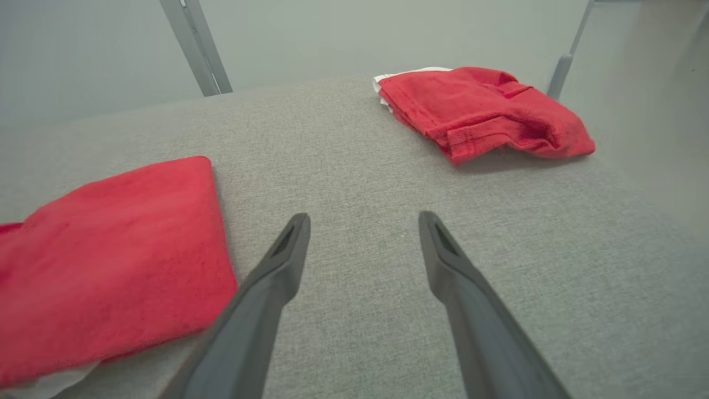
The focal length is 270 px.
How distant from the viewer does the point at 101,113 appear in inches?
25.39

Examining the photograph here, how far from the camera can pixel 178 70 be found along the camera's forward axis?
626 mm

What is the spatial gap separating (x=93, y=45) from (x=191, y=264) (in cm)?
70.9

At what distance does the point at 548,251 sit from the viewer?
182 mm

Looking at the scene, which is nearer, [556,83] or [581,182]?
[581,182]

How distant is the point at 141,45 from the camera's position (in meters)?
0.574

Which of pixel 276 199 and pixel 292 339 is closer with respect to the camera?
pixel 292 339

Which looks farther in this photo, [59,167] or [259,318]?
[59,167]

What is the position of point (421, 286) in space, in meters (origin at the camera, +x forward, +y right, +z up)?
(0.171, 0.042, -0.054)

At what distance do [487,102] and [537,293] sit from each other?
153 millimetres

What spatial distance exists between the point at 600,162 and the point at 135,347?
0.368m

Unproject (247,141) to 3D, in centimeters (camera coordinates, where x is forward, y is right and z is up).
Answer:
(28.2, -11.0, 6.1)

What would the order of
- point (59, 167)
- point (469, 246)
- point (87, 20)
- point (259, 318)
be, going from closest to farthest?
point (259, 318) → point (469, 246) → point (59, 167) → point (87, 20)

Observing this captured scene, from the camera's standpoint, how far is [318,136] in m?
0.281

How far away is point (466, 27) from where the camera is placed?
0.695 m

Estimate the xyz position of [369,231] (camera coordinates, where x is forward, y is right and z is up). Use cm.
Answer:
(19.7, 1.2, -2.3)

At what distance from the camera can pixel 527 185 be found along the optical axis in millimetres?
223

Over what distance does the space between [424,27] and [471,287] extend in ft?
2.513

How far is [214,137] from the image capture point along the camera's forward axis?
0.961 feet

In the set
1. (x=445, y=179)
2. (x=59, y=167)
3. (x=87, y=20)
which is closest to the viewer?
(x=445, y=179)

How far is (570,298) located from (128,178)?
1.061 ft

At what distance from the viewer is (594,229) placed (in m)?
0.193

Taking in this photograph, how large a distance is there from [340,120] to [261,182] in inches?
4.65
